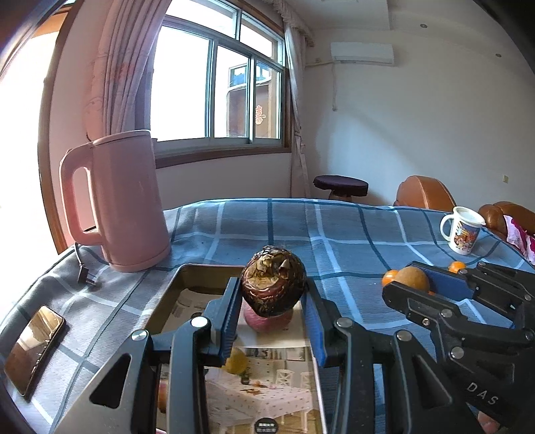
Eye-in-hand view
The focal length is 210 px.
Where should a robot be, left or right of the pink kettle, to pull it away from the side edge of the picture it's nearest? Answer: Right
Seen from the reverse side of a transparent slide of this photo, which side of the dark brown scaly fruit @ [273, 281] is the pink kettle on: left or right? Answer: Right
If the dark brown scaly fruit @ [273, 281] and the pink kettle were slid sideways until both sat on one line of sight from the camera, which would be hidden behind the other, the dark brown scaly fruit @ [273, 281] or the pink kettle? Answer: The pink kettle
